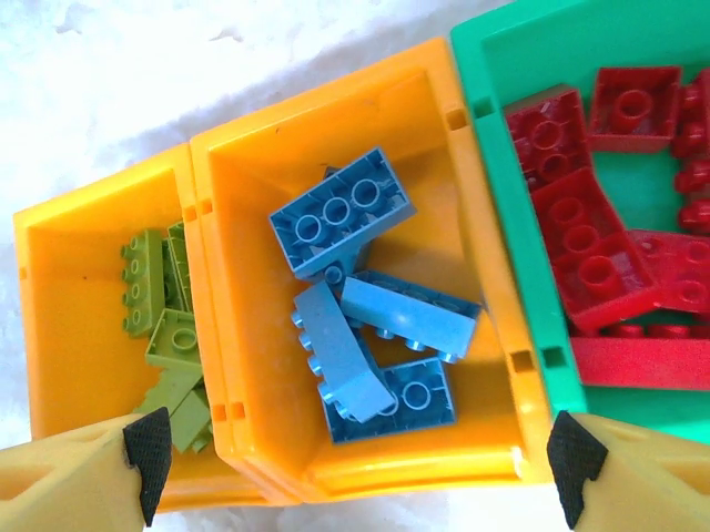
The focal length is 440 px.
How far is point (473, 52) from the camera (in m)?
0.16
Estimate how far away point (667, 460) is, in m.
0.07
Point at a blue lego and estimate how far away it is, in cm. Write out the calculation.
Location: (353, 205)
Edge pixels: (283, 249), (399, 181)
Span in pixels = sqrt((399 - 283)^2 + (249 - 181)^2) = 134 px
Physical span: about 6.4 cm
Distance from the camera = focal length * physical span / span in pixels = 440 * 6.4 / 134 = 21.0 cm
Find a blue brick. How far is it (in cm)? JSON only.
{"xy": [353, 388], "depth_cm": 18.0}
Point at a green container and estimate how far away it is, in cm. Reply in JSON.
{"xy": [526, 47], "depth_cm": 16.3}
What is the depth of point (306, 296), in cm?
21.9
